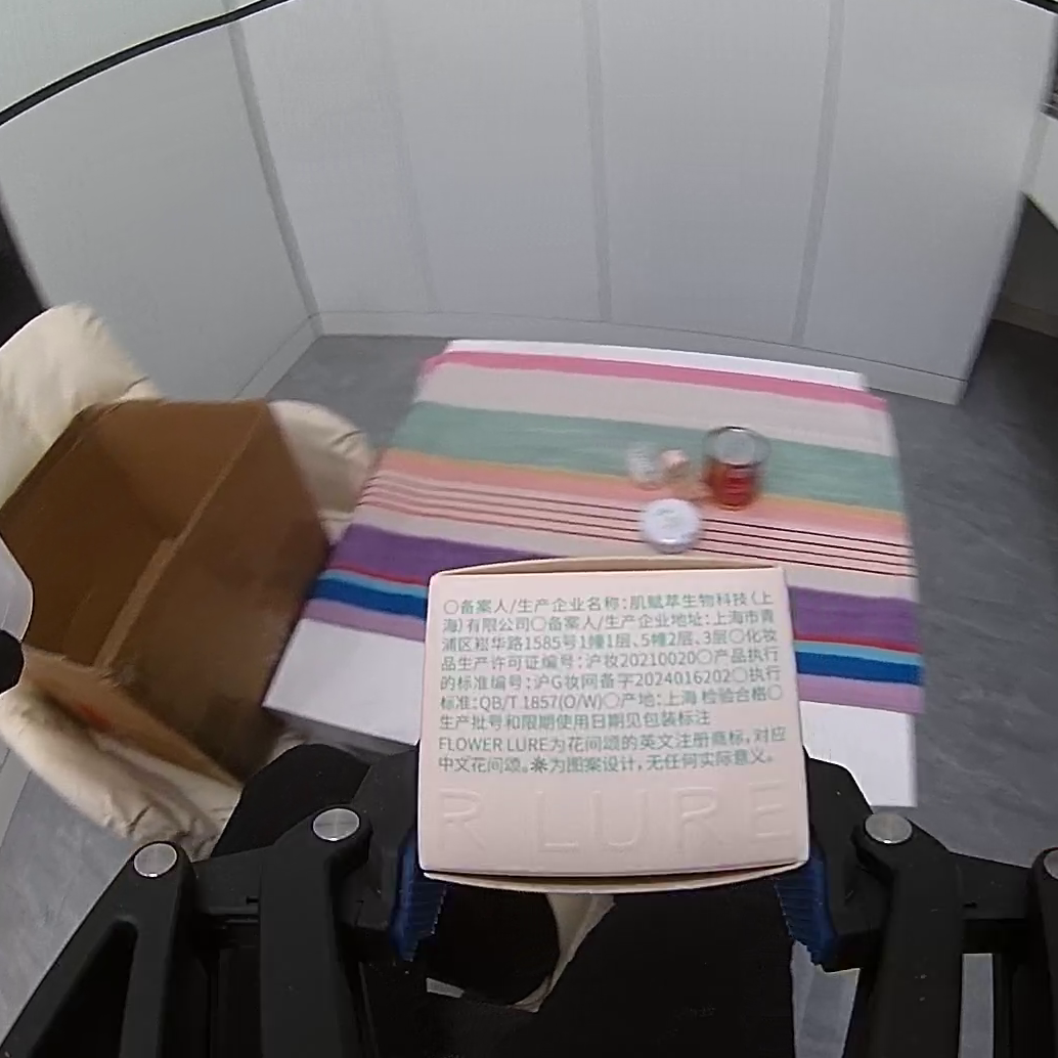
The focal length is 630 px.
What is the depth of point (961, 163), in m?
0.942
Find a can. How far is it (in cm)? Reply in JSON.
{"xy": [735, 453], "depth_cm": 57.5}
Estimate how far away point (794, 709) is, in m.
0.079
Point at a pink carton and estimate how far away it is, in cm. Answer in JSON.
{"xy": [610, 717], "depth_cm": 7.9}
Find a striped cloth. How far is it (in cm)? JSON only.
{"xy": [501, 463], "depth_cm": 66.0}
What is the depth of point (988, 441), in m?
1.320
